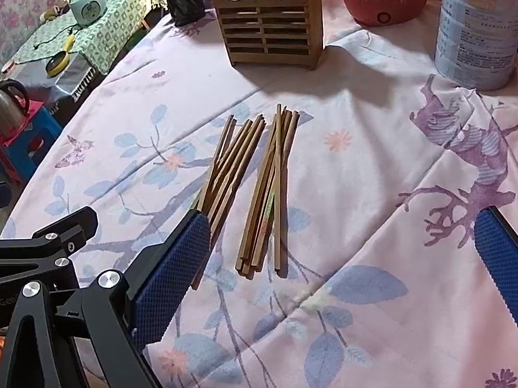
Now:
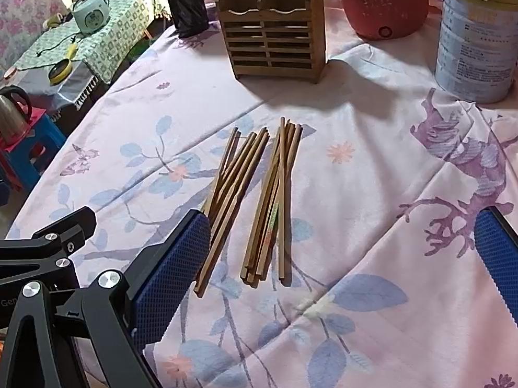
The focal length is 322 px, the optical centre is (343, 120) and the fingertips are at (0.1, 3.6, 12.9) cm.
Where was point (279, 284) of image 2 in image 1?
[275, 275]
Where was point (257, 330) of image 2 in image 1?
[253, 323]
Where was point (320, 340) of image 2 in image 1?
[317, 334]
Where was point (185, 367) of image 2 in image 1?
[180, 362]
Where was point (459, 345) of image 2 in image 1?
[460, 339]
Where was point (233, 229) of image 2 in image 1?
[228, 219]
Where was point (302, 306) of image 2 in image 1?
[298, 298]
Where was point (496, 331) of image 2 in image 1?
[498, 324]
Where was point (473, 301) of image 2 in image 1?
[474, 293]
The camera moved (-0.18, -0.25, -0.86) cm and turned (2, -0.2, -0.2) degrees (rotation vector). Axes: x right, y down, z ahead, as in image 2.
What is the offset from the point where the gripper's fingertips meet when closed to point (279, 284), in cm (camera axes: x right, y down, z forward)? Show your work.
Same point in image 1: (275, 275)
Lens distortion: too large to triangulate
Depth by eye ~ 25.5 cm
Right of the camera ~ -5.7 cm
Down from the camera ~ 14.6 cm
Offset = (right, down, depth) - fingertips = (-5.7, 14.6, 25.5) - (0.1, 3.6, 12.9) = (-5.8, 11.0, 12.6) cm
Would the fingertips close on that exact spot? no
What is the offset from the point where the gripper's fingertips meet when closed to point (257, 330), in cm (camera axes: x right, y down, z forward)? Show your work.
Same point in image 1: (253, 323)
Lens distortion: too large to triangulate
Depth by eye ~ 22.0 cm
Right of the camera ~ -7.1 cm
Down from the camera ~ 17.6 cm
Offset = (right, down, depth) - fingertips = (-7.1, 17.6, 22.0) - (0.1, 3.6, 12.9) = (-7.2, 14.0, 9.1) cm
Would the fingertips close on that exact spot? no
